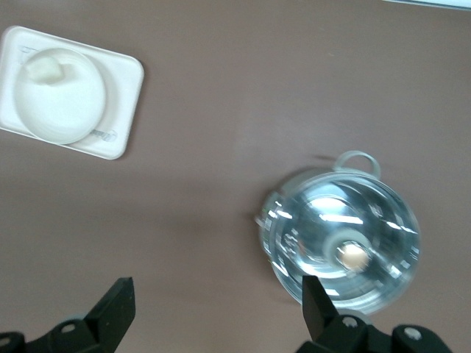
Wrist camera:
The estimated depth of the plate at (59, 87) from the camera is 60 cm.
The width across the plate at (59, 87) works out to 19 cm.
